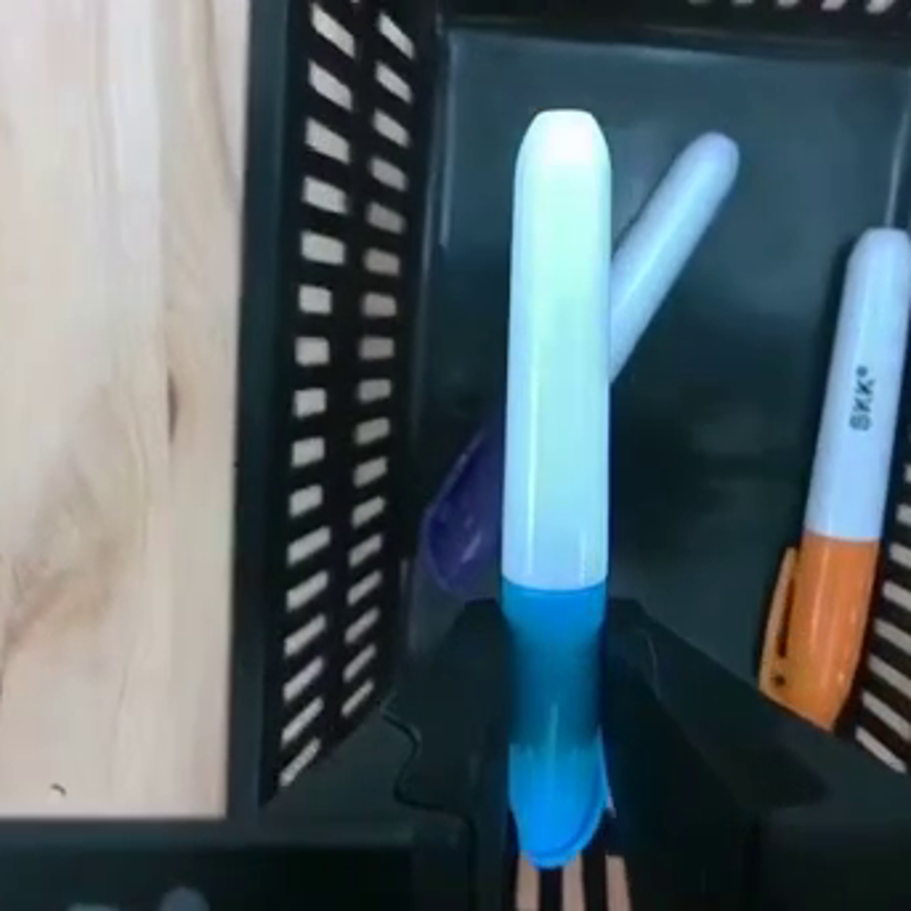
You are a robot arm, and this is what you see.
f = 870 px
* **width of the blue-capped marker located at (561, 189):** 1.1 centimetres
* **the blue-capped marker located at (561, 189) maximum length:** 8.3 centimetres
* **sensor-to-blue-capped marker located at (561, 189) distance:** 9.0 centimetres
